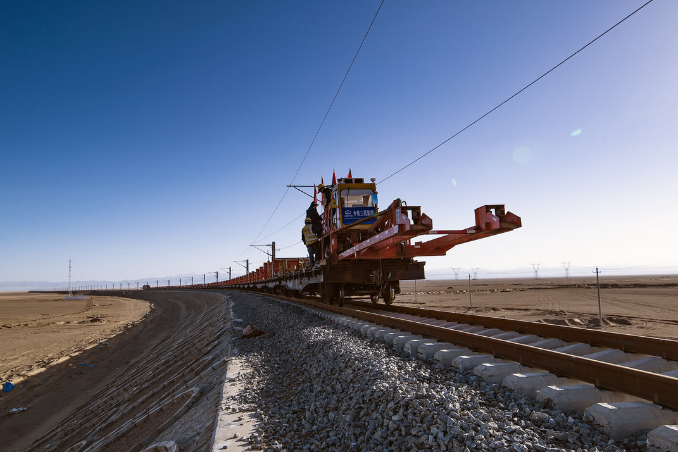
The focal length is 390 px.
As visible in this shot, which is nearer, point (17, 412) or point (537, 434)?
point (537, 434)

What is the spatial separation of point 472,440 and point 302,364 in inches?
149

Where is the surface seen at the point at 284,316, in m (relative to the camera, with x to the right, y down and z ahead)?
(-1.70, 2.81, 11.91)

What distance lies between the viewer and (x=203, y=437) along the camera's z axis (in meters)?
4.07

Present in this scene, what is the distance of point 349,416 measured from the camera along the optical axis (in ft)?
11.9

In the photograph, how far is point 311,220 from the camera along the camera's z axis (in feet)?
45.7

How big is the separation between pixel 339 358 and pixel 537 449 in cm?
322

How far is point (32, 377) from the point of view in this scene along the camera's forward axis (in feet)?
45.8

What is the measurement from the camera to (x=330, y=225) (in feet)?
40.9

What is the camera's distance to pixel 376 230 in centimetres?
893

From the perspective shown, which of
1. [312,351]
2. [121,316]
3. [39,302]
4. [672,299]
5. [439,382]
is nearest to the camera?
[439,382]

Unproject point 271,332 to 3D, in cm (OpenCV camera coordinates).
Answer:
(-168, 264, 952)

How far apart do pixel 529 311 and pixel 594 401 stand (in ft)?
63.9

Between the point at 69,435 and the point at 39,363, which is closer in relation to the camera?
the point at 69,435

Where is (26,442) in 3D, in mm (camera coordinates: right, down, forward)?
(-8029, 5569, 9451)

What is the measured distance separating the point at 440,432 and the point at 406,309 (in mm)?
7744

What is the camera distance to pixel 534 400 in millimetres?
3462

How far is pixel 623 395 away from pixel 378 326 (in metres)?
4.65

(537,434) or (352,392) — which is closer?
(537,434)

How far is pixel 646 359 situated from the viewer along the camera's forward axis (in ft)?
14.2

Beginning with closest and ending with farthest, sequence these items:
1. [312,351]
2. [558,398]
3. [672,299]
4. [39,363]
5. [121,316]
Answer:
1. [558,398]
2. [312,351]
3. [39,363]
4. [672,299]
5. [121,316]

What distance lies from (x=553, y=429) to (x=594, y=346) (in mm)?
2932

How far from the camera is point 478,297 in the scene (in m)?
36.9
